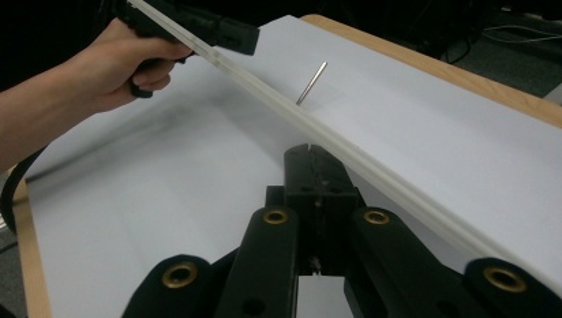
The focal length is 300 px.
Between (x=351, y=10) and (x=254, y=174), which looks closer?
(x=254, y=174)

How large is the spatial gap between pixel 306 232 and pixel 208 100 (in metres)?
0.38

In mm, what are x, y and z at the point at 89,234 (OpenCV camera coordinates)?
(-192, 75, 295)

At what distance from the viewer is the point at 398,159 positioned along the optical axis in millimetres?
319

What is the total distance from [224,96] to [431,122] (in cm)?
27.8

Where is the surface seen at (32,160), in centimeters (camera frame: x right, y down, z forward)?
(-29.3, 0.2, 34.4)

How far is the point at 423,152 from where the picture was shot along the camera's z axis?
32.2 centimetres

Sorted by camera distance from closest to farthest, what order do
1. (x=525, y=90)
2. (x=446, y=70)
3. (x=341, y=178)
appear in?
(x=341, y=178) < (x=446, y=70) < (x=525, y=90)

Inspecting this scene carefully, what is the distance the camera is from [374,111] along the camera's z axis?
37.5 centimetres

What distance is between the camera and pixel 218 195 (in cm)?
31.0

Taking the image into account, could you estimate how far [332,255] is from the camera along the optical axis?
0.272ft

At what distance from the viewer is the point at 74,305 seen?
0.816 feet

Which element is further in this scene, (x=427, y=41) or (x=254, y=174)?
(x=427, y=41)

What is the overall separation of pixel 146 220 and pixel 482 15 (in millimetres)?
1806

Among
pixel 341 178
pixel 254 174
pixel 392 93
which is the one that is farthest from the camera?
pixel 392 93

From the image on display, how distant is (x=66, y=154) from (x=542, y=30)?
7.224 feet

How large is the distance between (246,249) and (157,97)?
1.445 feet

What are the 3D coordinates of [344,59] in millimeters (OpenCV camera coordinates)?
(100, -157, 464)

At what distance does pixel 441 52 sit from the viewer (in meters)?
1.52

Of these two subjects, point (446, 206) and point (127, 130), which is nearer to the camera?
point (446, 206)

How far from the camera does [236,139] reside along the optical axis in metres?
0.37

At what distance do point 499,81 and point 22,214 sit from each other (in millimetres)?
1732

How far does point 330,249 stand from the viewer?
8.3cm
